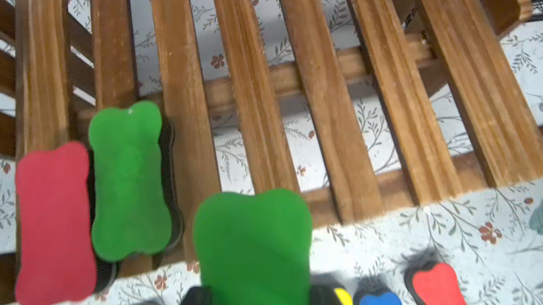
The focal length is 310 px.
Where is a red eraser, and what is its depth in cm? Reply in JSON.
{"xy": [59, 263], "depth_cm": 13.9}
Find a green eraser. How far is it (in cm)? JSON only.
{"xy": [132, 227], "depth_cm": 14.3}
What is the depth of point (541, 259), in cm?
27.8
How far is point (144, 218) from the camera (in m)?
0.143
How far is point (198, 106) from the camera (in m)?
0.176
